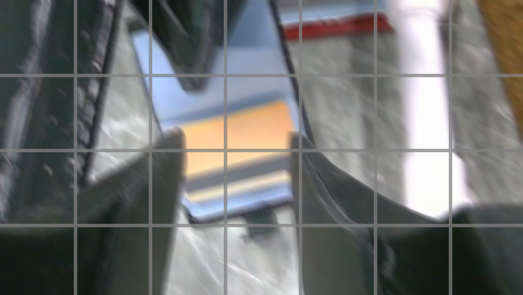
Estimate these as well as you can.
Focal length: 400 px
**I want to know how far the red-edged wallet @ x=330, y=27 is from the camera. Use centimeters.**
30.4 centimeters

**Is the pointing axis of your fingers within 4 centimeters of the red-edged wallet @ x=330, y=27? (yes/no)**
no

